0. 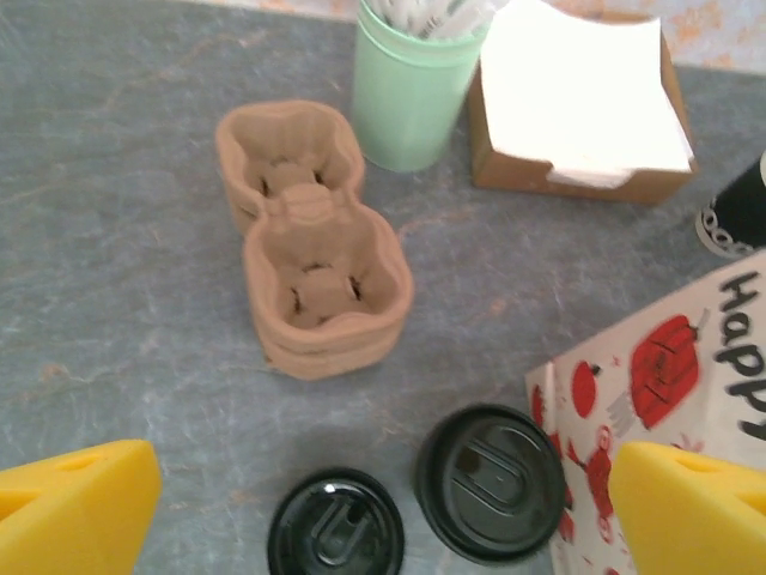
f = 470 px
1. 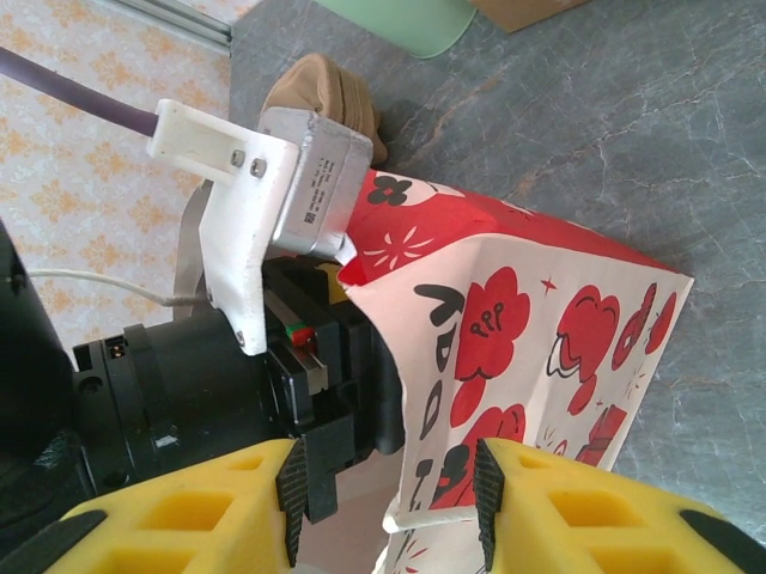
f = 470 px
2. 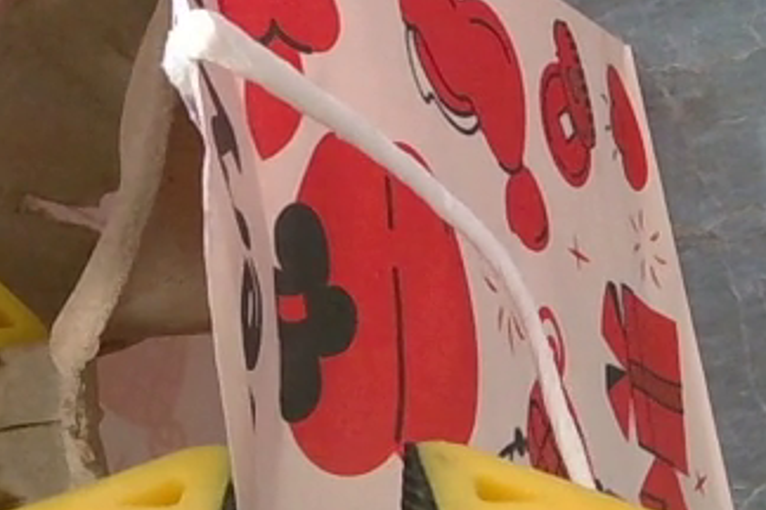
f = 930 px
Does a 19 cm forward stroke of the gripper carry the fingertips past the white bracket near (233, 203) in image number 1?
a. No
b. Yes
b
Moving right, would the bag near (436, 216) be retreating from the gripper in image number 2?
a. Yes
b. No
a
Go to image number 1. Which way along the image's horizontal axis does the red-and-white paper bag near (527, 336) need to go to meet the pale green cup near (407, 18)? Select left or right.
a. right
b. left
b
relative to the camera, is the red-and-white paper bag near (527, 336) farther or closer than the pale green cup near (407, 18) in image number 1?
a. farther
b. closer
b
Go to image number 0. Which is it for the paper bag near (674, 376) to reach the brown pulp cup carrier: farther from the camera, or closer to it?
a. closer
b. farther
b
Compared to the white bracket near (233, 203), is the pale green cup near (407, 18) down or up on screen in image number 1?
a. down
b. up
b
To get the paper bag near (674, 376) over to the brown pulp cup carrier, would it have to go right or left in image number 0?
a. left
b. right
a
